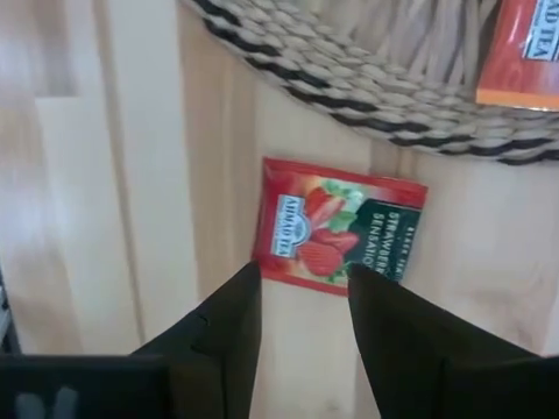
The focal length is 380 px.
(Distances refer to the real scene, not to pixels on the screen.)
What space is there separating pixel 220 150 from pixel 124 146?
5.3 centimetres

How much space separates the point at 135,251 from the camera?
0.692ft

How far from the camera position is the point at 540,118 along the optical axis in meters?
0.147

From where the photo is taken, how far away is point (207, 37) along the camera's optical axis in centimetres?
17.0

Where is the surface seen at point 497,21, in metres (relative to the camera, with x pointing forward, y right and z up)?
(0.141, 0.080, 0.069)

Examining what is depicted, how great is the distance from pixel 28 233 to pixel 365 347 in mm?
219

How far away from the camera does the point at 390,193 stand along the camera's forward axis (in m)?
0.171

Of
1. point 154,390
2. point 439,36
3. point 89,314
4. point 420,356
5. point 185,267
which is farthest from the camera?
point 89,314

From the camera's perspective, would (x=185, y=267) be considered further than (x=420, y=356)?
Yes

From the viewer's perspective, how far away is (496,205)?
0.165 meters

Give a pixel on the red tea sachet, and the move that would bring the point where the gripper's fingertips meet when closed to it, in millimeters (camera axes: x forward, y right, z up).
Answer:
[339,227], offset (70, 20, 11)

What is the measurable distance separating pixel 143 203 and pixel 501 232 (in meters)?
0.174

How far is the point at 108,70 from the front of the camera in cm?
18.6

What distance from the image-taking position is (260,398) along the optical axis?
22.0 centimetres

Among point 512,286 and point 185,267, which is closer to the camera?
point 512,286

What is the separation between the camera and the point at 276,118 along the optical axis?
17.4 centimetres

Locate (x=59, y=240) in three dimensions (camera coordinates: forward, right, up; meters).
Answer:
(0.221, -0.131, -0.018)

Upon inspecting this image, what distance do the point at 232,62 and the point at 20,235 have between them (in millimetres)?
170
